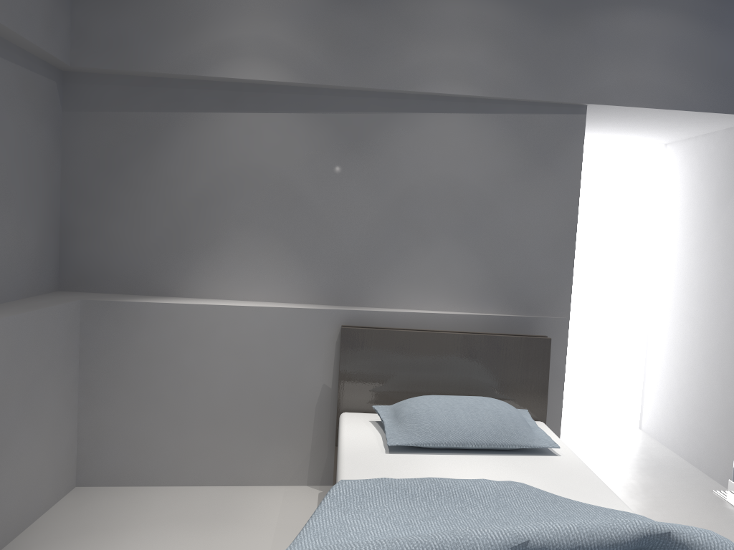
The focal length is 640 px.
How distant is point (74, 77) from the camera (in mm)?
3158

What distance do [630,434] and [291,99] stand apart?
125 inches

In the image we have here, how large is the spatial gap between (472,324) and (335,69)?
1447mm

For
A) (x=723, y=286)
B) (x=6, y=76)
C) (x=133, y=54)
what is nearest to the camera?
(x=6, y=76)

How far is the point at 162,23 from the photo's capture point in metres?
3.06

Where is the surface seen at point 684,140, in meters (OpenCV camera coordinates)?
(2.06, -0.88, 4.12)

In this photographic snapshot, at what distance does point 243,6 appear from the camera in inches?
121

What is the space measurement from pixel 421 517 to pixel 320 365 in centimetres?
136

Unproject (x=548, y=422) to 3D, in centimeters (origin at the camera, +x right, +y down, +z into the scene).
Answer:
(96, 78, 336)

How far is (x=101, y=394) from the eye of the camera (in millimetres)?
3012

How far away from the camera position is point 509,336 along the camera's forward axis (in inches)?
122

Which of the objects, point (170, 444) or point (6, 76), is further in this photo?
point (170, 444)

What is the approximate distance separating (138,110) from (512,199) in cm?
194

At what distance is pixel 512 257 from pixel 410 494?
1649 mm

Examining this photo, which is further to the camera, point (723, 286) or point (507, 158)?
point (723, 286)

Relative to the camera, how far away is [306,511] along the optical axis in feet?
9.54

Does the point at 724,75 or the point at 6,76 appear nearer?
the point at 6,76

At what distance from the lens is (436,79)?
10.4ft

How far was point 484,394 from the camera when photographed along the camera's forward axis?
311 cm

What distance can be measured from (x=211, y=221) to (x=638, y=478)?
8.95 ft

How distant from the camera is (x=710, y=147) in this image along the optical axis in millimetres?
3813

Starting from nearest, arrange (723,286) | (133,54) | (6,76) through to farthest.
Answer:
(6,76)
(133,54)
(723,286)

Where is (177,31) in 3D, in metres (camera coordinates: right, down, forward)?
(-0.91, -1.17, 3.06)
